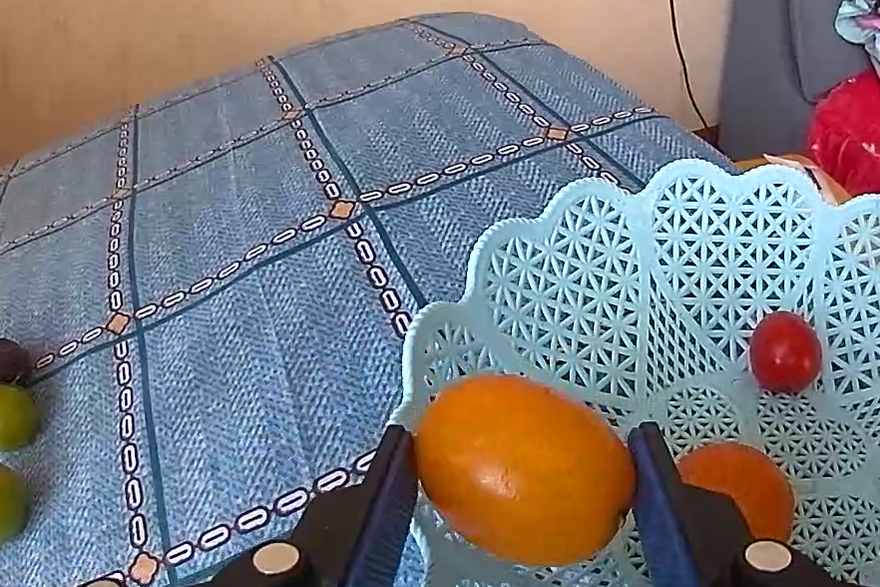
In a left-to-right scan of the image, is the small red tomato at x=785, y=351 met after or before the midpoint?
Answer: after
An instruction says 'move ___ from the large orange at x=519, y=464 to reach the small red tomato at x=785, y=351' in the camera's view. Which word would make it wrong, left or right?
Answer: left
Of the small red tomato at x=785, y=351 and the large orange at x=519, y=464, is the small red tomato at x=785, y=351 the one that isn't nearer the camera?
Answer: yes
If you read the photo like a line of Hebrew text, does the light-blue lattice basket at x=728, y=245 come before or after the middle?
Answer: before
Moving straight from the camera at a steady speed, which of the small red tomato at x=785, y=351 or the large orange at x=519, y=464 would be reached sooner?
Answer: the large orange
